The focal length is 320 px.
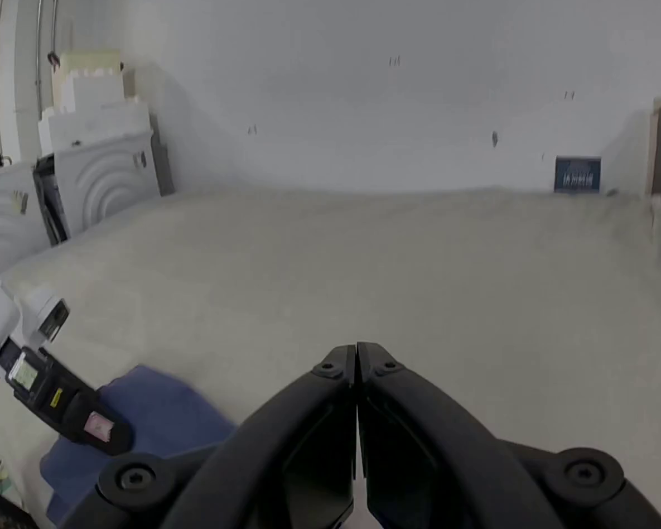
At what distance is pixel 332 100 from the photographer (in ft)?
3.499

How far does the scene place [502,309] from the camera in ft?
1.349

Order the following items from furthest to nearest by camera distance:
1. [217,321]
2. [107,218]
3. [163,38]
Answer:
[163,38], [107,218], [217,321]

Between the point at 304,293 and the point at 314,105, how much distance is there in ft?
2.848

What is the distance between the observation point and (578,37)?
0.614 meters

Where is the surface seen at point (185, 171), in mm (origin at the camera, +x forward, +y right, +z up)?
(1534, -784, 467)

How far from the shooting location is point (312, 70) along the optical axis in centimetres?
104.0

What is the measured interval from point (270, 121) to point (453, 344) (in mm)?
1156

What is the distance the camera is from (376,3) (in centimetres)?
83.2

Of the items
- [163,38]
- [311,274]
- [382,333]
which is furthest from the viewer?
[163,38]

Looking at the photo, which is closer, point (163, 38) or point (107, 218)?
point (107, 218)

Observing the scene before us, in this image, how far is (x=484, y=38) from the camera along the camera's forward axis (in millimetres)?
758

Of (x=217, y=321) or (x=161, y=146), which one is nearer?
(x=217, y=321)

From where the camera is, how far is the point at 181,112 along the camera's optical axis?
1.387m

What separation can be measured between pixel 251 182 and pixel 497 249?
112.4 centimetres

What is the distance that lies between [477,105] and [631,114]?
1.897 ft

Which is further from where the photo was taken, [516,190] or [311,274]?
[516,190]

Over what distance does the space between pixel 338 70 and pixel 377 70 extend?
0.151m

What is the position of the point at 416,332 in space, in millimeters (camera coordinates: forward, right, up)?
(410, 112, -94)

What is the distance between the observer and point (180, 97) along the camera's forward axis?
1347mm

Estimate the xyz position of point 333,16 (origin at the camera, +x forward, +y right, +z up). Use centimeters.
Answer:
(91.1, -1.0, 89.2)

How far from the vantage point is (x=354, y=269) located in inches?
22.81

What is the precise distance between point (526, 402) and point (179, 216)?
3.594 ft
